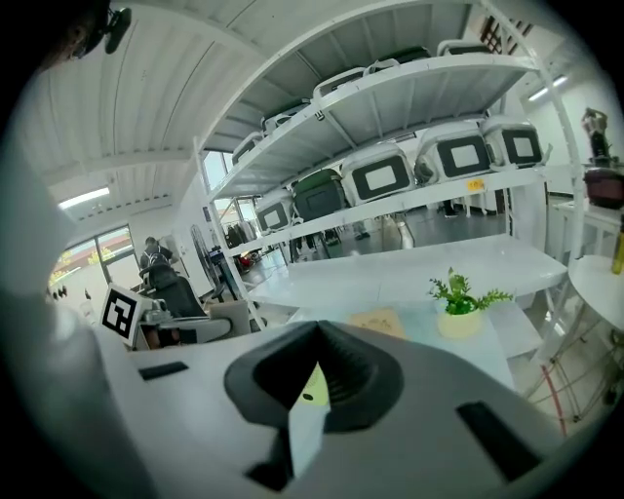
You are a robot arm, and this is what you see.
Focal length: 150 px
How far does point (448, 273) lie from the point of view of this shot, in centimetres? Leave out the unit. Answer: 54.4
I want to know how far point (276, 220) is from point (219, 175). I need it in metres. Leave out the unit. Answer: 4.533
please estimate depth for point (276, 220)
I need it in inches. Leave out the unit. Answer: 35.0
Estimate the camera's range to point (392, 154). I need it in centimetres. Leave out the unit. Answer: 53.4
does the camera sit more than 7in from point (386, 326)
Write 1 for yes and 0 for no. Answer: 1
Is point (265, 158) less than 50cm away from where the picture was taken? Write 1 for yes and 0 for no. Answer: 0
